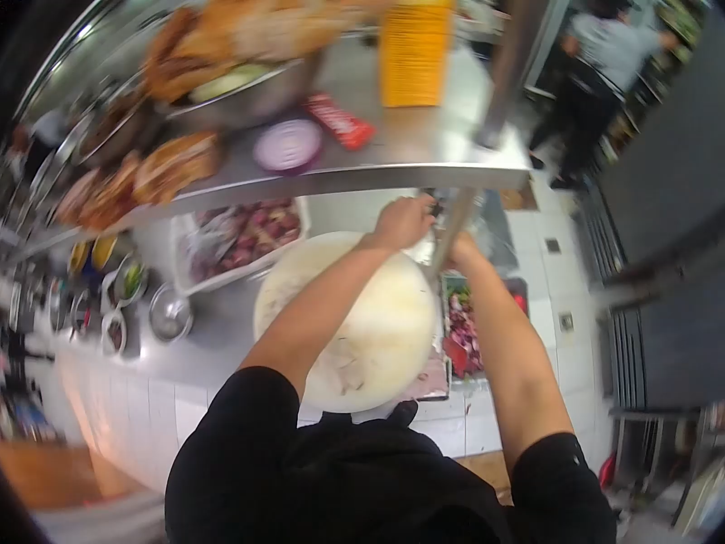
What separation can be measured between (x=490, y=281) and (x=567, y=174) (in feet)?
5.751

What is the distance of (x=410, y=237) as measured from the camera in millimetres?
450

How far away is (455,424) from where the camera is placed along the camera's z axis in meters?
1.182

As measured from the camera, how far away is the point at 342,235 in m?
0.586

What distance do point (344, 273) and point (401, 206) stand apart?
155 mm

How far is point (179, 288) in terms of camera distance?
593mm

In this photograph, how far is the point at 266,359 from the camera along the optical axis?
0.322 metres

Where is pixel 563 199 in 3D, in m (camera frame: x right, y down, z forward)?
(1.405, -0.503, 1.541)

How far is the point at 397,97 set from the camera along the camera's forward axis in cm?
20.6

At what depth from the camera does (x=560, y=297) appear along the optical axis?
141.2 cm

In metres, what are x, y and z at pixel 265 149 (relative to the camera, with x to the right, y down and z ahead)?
(-0.076, -0.093, 0.191)

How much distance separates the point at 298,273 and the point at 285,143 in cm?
37.6

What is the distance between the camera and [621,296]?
103.3 cm

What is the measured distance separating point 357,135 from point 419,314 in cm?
38.1

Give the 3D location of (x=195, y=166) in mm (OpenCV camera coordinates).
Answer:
(-145, -89, 197)

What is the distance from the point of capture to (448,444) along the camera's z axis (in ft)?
3.941
